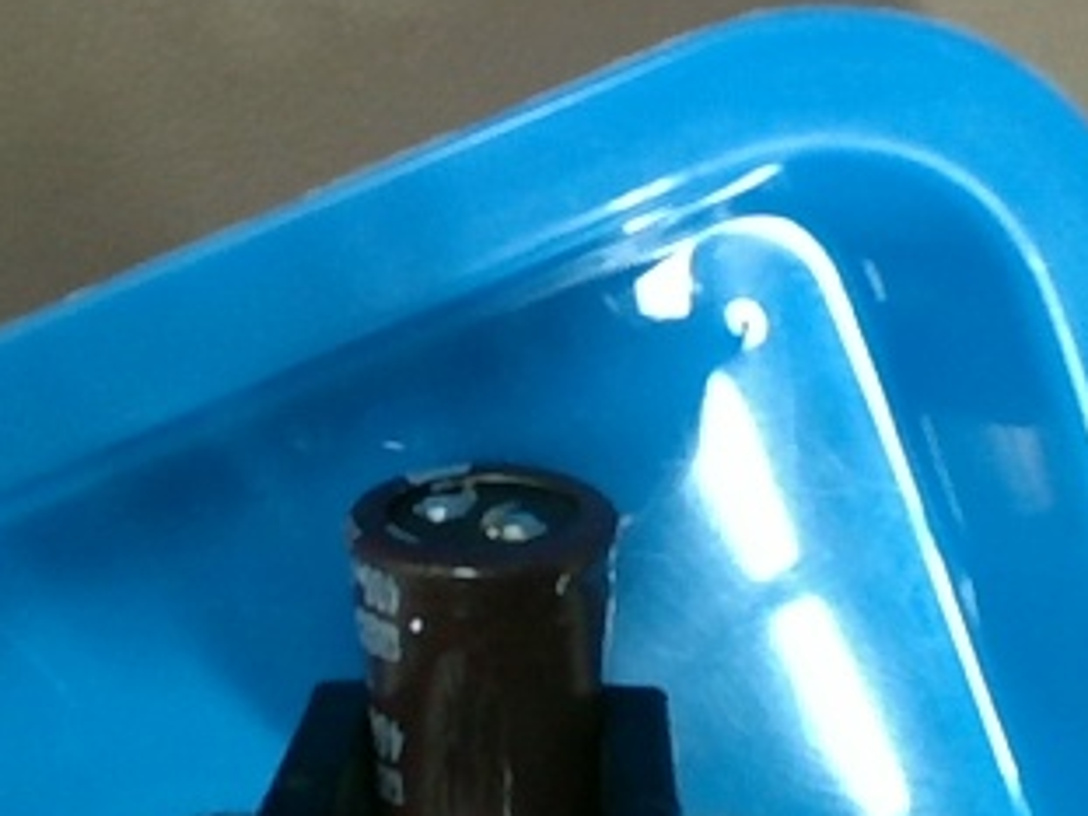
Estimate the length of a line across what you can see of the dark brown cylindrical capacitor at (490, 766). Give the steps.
Actual size ≈ 2.3 cm
Endpoints: (376, 766), (596, 766)
Size in pixels = 596 - 376 = 220 px
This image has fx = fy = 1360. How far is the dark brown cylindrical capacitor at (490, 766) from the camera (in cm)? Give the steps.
Distance from the camera = focal length * actual size / size in pixels = 1360 * 2.3 / 220 = 14.2 cm
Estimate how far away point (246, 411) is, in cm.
15.8
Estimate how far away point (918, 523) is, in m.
0.17
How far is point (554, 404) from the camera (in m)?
0.16
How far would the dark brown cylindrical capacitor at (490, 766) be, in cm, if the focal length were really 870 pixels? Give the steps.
Distance from the camera = focal length * actual size / size in pixels = 870 * 2.3 / 220 = 9.1 cm
